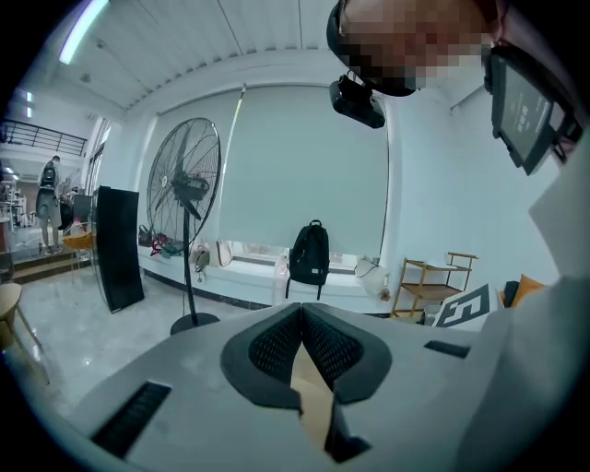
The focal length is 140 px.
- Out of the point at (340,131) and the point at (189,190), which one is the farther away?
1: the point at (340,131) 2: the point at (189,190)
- 1: the point at (340,131)
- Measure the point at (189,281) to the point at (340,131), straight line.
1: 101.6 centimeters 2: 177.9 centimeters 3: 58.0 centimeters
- 2: 177.9 centimeters
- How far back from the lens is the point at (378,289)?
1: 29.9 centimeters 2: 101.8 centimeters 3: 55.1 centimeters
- 2: 101.8 centimeters
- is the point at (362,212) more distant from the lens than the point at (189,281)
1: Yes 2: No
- 1: Yes
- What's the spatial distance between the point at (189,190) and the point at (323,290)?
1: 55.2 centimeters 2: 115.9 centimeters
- 2: 115.9 centimeters
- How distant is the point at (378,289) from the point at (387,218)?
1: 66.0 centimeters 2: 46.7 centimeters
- 1: 66.0 centimeters
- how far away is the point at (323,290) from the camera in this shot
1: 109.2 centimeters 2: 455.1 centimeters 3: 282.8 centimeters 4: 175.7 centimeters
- 1: 109.2 centimeters
